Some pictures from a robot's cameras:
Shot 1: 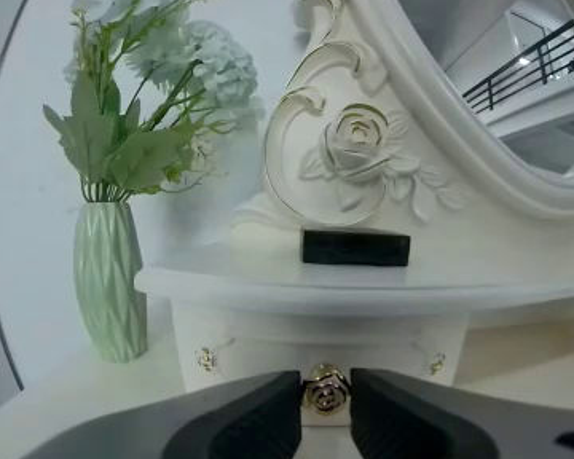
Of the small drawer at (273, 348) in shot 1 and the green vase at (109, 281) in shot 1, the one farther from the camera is the green vase.
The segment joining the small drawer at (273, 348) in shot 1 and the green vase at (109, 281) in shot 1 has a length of 13.0 centimeters.
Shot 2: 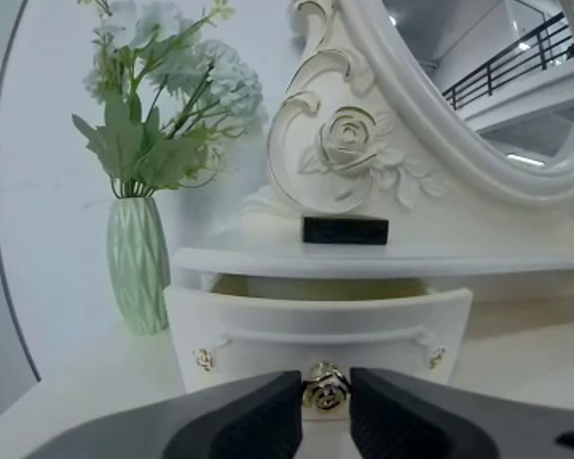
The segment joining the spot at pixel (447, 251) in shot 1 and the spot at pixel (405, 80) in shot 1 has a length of 17.5 centimeters.
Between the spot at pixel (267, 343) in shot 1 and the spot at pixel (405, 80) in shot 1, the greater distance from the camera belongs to the spot at pixel (405, 80) in shot 1.
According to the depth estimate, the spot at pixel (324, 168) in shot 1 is 21.3 centimeters from the camera.
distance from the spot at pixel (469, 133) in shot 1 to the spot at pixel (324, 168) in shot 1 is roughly 15.0 centimeters
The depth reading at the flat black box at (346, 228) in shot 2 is 16.6 centimeters.
